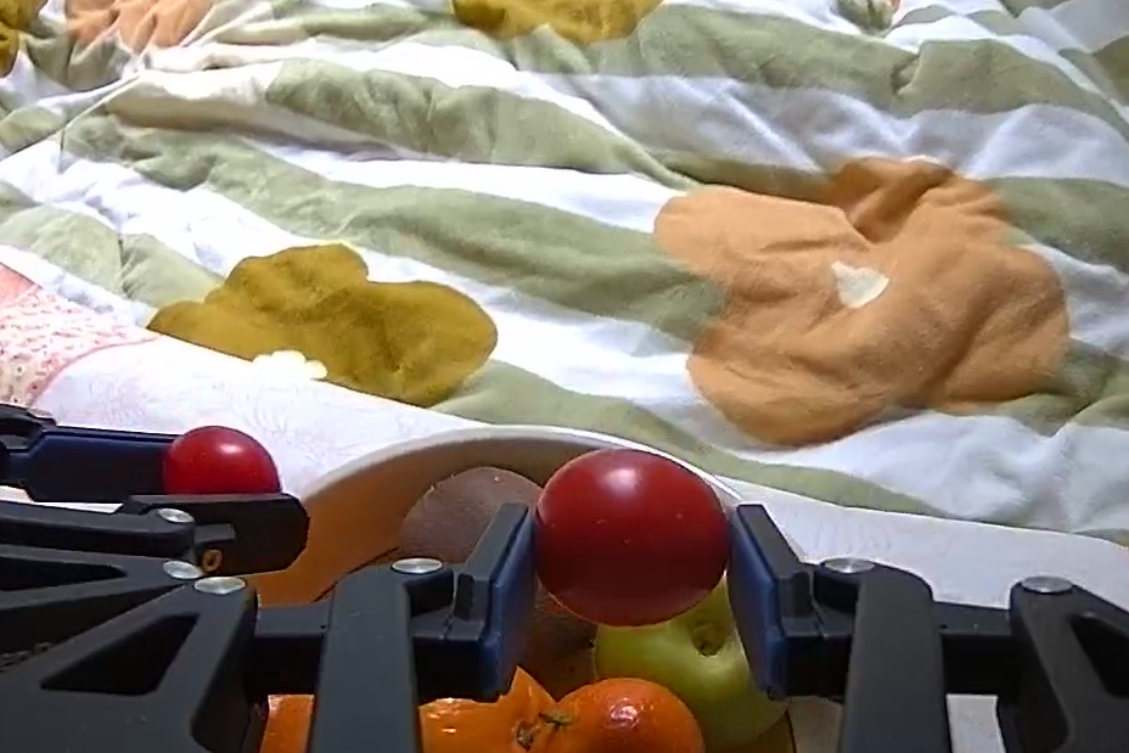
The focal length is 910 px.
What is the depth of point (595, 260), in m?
0.608
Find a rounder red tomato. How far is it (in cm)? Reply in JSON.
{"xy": [633, 535], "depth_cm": 13.1}
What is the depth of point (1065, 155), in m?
0.605
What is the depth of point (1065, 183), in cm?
58.9
